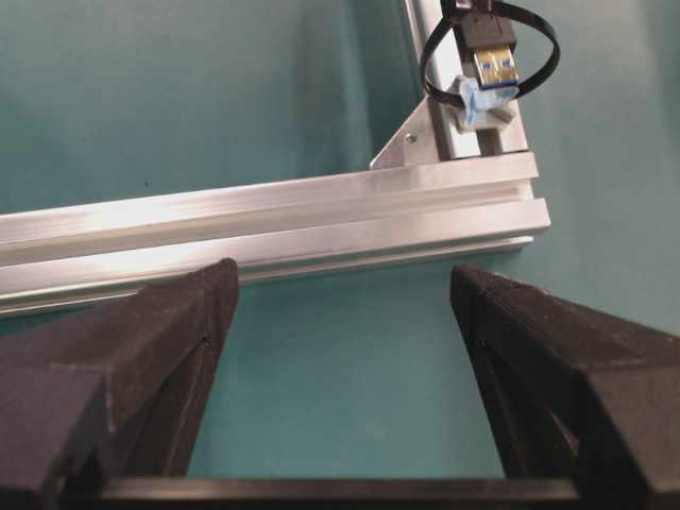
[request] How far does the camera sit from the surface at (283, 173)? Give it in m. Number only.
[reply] 0.27
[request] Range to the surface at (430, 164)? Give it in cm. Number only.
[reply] 24
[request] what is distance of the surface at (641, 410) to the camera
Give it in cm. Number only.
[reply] 9
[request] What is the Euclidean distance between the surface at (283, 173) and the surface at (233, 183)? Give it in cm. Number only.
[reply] 2
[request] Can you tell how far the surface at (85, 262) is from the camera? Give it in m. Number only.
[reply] 0.23
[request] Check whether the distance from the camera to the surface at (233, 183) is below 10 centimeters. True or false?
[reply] false
